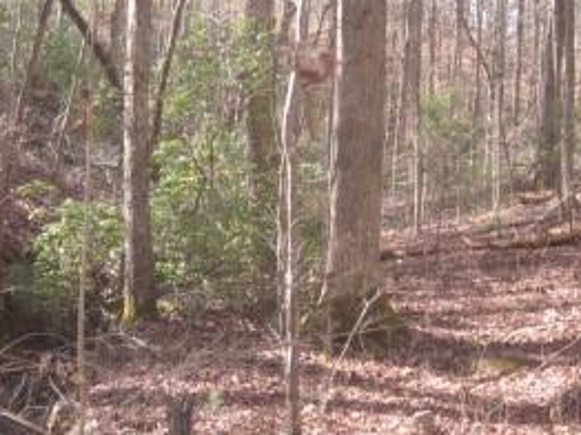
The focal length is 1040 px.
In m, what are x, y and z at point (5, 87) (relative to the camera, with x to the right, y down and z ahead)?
(-3.92, -1.79, 14.09)

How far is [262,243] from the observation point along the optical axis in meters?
10.7

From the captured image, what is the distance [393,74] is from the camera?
28284mm

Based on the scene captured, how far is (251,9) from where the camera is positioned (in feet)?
42.5

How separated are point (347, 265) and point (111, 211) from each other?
2953mm

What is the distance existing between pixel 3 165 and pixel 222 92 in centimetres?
684

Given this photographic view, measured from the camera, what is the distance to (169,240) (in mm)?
10794

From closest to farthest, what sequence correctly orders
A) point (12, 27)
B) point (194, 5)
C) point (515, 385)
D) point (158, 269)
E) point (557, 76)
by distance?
point (515, 385) → point (158, 269) → point (12, 27) → point (557, 76) → point (194, 5)

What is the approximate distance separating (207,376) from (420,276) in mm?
5100

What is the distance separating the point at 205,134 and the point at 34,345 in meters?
2.93

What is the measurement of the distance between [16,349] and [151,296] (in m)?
1.51

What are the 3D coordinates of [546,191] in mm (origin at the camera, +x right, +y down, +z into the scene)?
(4644, -451, 19603)

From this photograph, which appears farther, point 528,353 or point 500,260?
point 500,260

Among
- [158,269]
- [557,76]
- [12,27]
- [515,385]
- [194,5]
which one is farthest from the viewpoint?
[194,5]

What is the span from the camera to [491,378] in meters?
8.75

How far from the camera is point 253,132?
1188cm

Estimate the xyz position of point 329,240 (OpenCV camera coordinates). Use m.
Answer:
(0.34, 0.21, 9.42)

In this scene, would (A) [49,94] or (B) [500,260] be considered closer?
(B) [500,260]

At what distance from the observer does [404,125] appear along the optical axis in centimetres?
2459

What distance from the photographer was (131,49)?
10291mm

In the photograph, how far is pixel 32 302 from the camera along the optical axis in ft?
34.8

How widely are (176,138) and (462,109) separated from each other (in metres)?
14.8

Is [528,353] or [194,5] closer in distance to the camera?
[528,353]
